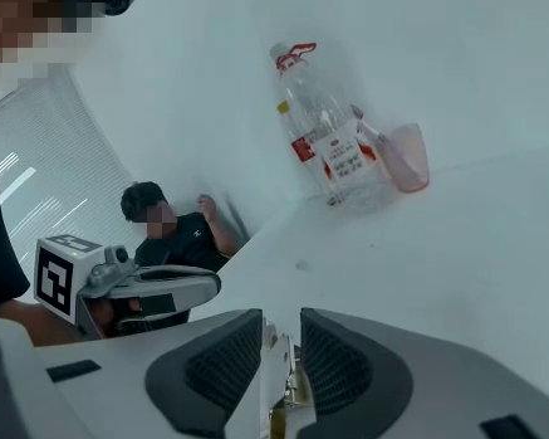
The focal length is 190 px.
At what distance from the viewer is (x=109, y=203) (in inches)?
39.60

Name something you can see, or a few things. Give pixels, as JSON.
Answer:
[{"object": "seated person", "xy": [166, 230]}, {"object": "clip", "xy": [275, 401]}]

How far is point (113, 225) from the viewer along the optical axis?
101.1 cm

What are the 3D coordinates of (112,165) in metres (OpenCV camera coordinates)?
(-1.072, -0.350, 1.020)

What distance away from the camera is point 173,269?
0.670 ft

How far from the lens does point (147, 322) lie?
0.164 meters

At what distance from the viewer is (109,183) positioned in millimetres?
1008

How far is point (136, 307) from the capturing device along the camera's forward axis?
5.88 inches

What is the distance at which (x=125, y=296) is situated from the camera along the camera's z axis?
14.6 centimetres

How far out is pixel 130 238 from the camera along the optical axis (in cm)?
106.1
